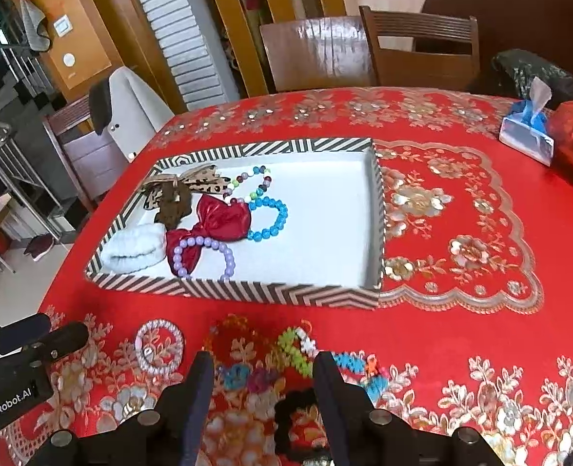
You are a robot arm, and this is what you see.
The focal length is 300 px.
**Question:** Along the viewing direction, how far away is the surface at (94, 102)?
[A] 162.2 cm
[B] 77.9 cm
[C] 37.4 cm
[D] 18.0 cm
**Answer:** B

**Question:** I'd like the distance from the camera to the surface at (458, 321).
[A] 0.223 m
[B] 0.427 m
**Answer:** A

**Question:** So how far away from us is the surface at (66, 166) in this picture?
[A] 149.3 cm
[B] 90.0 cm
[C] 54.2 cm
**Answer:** B

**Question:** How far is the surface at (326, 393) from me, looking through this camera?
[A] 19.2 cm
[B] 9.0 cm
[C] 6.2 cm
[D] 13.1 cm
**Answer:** B

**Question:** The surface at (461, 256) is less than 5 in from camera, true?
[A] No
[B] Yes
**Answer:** A

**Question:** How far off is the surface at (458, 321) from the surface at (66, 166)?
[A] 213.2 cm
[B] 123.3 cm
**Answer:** B

